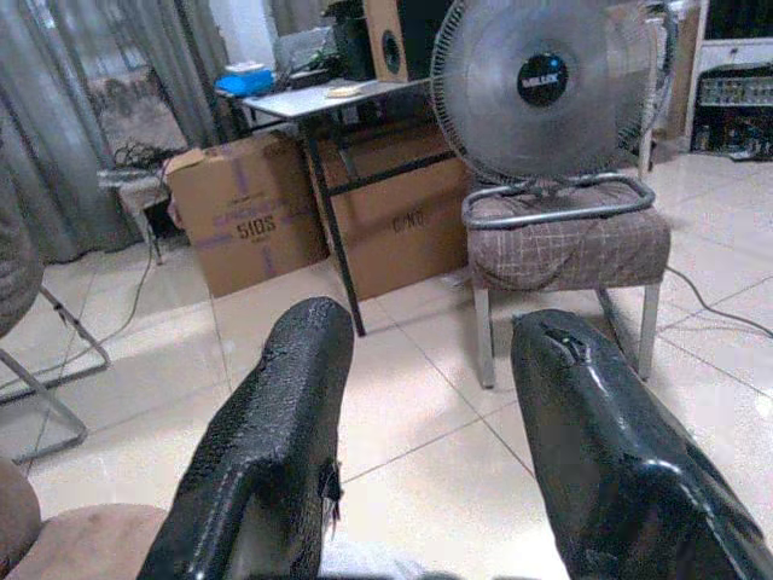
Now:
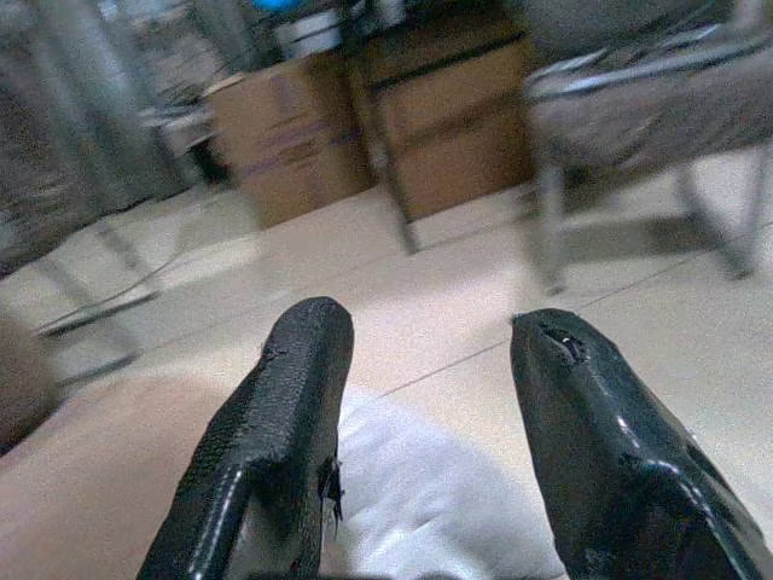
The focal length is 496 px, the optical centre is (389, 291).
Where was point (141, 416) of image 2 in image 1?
[116, 557]
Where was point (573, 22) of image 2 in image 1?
[503, 165]
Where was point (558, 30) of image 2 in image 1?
[491, 169]
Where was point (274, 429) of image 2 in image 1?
on the gripper
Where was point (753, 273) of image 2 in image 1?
[650, 378]
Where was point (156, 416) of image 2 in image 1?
[130, 558]
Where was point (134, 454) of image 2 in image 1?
out of view
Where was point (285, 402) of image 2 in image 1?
on the gripper
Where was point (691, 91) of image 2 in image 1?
[596, 236]
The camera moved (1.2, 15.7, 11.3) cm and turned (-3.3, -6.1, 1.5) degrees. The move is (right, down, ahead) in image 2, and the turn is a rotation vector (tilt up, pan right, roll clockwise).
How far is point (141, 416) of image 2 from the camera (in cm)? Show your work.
Same point in image 1: (116, 557)
Lens distortion: small
With the camera's turn undone = (116, 557) rotated by (3.3, 6.1, -1.5) degrees = (194, 515)
Shift in y = 515 - 416 = 99 px
Pixels from centre = 515 - 291 = 224 px
Depth = (focal length · move down - pixels from centre · move ahead) / shift = (496 · 15.7 - 224 · 11.3) / 99 = (7787.2 - 2531.2) / 99 = 5256 / 99 = 53.1 cm
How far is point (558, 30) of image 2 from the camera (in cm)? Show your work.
Same point in image 1: (491, 169)
Lens distortion: small
With the camera's turn undone = (491, 169) rotated by (3.3, 6.1, -1.5) degrees = (546, 131)
Shift in y = 131 - 30 = 101 px
Pixels from centre = 131 - 291 = -160 px
Depth = (focal length · move down - pixels from centre · move ahead) / shift = (496 · 15.7 - (-160) · 11.3) / 101 = (7787.2 - (-1808)) / 101 = 9595.2 / 101 = 95.0 cm
